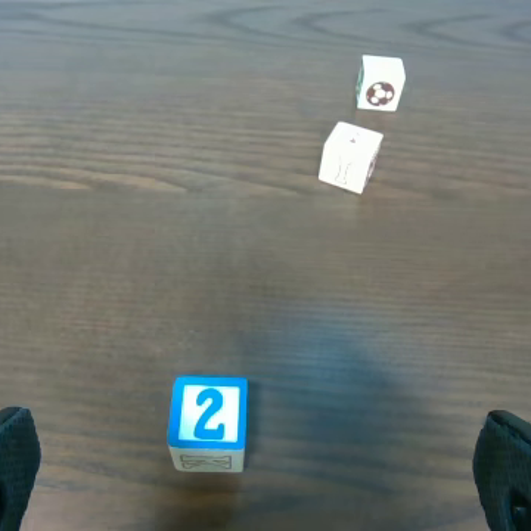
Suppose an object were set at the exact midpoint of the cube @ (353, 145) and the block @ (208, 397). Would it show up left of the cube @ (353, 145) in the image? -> Yes.
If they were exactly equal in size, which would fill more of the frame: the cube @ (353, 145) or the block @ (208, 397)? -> The block.
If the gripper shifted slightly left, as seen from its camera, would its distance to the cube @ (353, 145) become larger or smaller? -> Larger.
